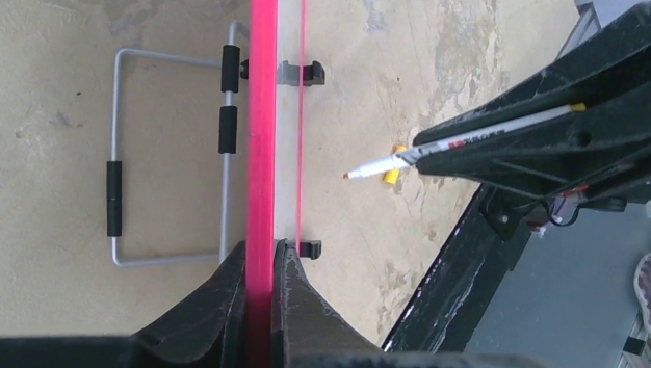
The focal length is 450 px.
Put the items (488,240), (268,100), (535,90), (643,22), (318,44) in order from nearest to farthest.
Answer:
(268,100), (643,22), (535,90), (318,44), (488,240)

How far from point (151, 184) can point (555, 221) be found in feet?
1.827

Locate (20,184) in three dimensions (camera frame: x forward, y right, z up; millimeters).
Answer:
(269, -196, 0)

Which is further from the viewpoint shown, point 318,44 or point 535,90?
point 318,44

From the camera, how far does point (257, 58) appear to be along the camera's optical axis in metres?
0.098

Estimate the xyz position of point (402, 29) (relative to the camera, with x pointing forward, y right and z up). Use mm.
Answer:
(471, 80, 161)

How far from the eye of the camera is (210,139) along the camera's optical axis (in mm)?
347

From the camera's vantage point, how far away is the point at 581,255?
72.3 centimetres

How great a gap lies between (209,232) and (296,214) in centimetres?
8.4

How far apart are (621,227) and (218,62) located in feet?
2.505

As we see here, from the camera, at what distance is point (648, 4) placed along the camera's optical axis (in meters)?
0.202

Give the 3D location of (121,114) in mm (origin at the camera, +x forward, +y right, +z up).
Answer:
(304, -145, 49)

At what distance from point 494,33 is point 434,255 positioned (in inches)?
11.24

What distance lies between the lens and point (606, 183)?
9.73 inches

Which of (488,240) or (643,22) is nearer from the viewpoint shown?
(643,22)

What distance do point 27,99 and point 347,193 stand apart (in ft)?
0.913

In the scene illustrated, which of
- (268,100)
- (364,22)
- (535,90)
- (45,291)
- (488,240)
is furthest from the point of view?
(488,240)

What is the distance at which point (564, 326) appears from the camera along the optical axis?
70.2 centimetres

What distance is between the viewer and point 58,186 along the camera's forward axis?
0.927 ft

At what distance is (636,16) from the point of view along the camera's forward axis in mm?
202

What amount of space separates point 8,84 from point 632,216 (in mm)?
936

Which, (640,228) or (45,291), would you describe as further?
(640,228)

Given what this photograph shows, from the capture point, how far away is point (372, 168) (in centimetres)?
27.5
